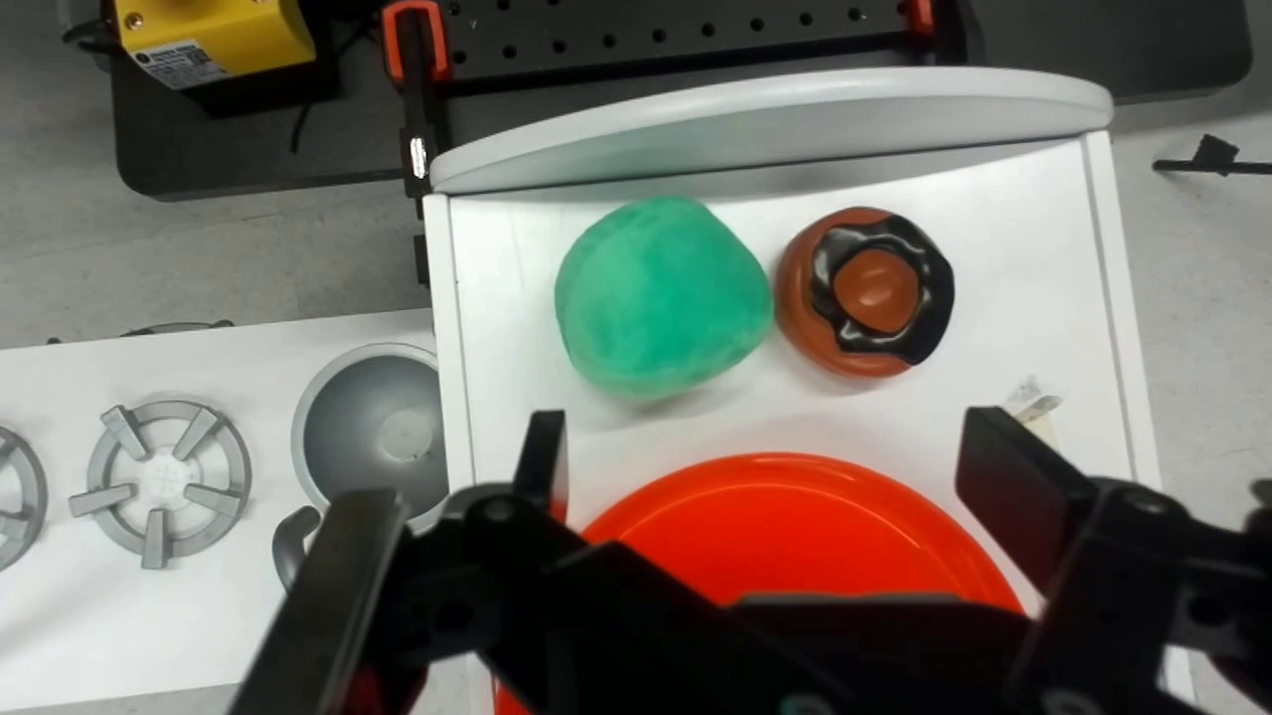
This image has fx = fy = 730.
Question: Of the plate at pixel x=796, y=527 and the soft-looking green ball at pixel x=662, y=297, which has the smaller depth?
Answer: The soft-looking green ball

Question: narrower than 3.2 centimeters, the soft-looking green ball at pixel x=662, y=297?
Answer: No

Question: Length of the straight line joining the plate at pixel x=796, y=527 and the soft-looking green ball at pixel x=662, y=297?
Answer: 10.4 centimeters

